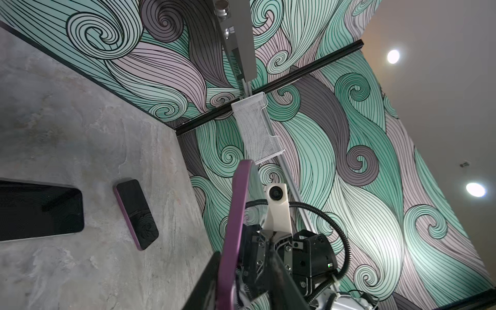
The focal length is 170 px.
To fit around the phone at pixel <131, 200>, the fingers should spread six centimetres.
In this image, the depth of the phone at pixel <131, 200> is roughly thirty-nine centimetres.
